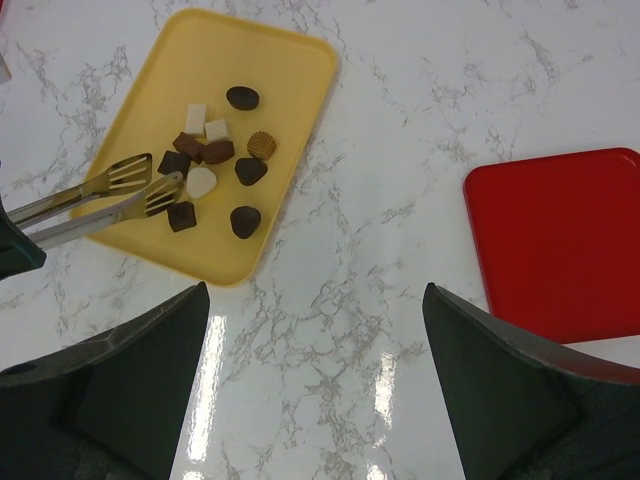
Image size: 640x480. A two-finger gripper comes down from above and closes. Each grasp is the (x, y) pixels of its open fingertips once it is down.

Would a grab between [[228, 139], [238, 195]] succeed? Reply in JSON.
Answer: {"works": false, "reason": "slips"}

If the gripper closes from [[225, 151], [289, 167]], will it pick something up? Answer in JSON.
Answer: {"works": false, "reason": "blocked"}

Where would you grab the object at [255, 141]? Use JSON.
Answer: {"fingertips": [[237, 195], [277, 130]]}

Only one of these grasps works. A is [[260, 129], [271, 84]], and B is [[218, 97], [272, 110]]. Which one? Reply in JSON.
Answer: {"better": "B", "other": "slips"}

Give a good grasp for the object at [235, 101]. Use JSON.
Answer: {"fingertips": [[210, 101], [280, 103]]}

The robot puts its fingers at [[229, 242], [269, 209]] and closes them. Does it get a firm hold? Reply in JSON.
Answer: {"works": true}

